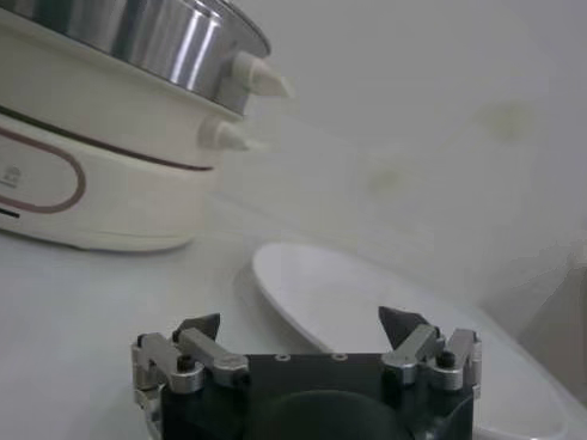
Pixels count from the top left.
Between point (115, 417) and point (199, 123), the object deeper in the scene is point (199, 123).
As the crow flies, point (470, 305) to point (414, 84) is 402 millimeters.
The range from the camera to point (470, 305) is 715 millimeters.
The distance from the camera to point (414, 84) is 676 millimeters.
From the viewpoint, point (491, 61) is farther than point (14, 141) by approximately 404 millimeters.
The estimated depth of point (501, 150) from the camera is 689 millimeters.
